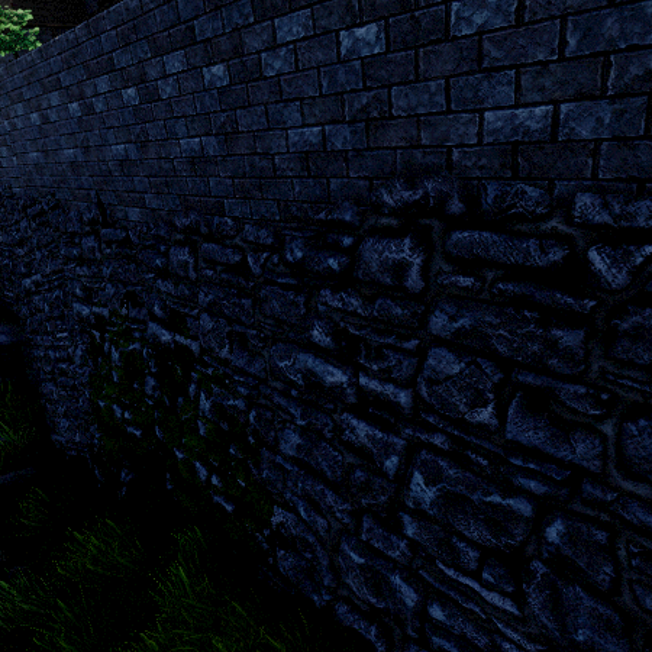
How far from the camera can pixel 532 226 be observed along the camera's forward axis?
2.53 m

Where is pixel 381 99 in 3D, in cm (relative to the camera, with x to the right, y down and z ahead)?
(34, -143, 282)

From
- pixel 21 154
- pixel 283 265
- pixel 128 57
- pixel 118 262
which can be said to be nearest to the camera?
pixel 283 265

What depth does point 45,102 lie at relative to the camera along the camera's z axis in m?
5.92

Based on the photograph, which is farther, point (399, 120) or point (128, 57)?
point (128, 57)

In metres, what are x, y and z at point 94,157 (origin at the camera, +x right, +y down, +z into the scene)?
(-2.99, -2.19, 5.57)

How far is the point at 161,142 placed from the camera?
14.8 feet

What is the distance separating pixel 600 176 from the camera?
7.52ft

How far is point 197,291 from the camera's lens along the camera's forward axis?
16.0ft

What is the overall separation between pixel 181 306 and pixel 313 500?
8.23 ft

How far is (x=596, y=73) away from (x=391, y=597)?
365 centimetres

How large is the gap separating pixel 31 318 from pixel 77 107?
16.8 feet

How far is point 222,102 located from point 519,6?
2408mm

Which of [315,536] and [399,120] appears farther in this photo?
[315,536]

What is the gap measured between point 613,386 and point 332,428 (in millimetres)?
2098

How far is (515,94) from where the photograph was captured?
92.9 inches

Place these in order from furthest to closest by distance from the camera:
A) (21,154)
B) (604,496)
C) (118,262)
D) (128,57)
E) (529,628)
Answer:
(21,154)
(118,262)
(128,57)
(529,628)
(604,496)

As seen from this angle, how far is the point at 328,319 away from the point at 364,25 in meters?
2.07

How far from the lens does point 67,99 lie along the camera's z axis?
5.48 m

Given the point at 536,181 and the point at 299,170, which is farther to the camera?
the point at 299,170

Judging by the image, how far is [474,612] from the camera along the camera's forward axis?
3.36 meters

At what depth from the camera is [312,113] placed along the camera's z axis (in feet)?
10.5

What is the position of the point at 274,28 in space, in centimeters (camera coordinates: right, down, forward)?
(-37, -214, 309)
